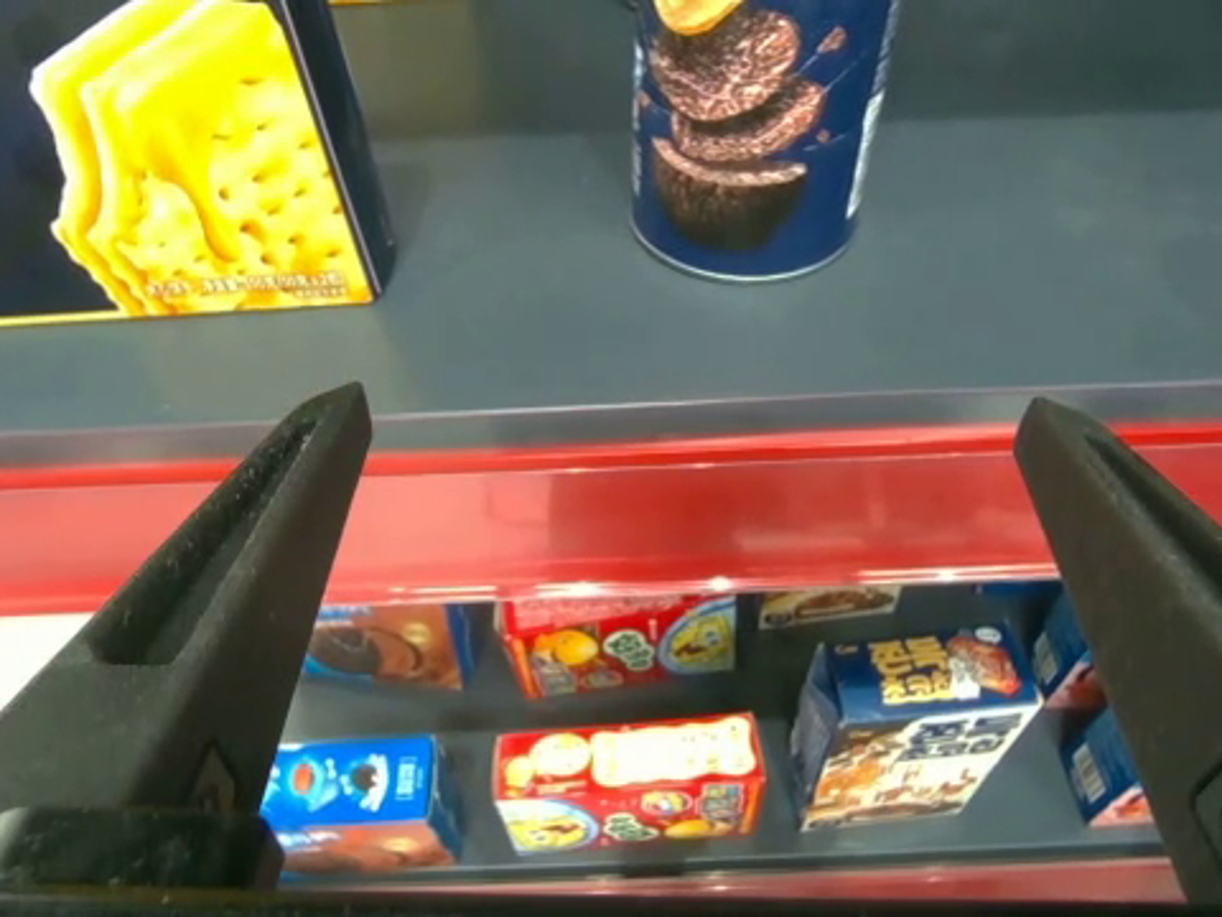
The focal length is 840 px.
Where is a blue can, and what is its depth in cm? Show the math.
Position in the image: (749, 128)
Opposite edges: (633, 138), (865, 142)
Apparent size = sqrt((865 - 633)^2 + (142 - 138)^2) = 232 px
Physical size ≈ 6.1 cm
Distance = focal length * physical size / apparent size = 840 * 6.1 / 232 = 22.1 cm
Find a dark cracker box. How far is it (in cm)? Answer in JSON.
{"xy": [95, 154], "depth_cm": 20.3}
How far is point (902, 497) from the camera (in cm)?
21.4
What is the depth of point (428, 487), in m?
0.212
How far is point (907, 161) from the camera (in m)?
0.271
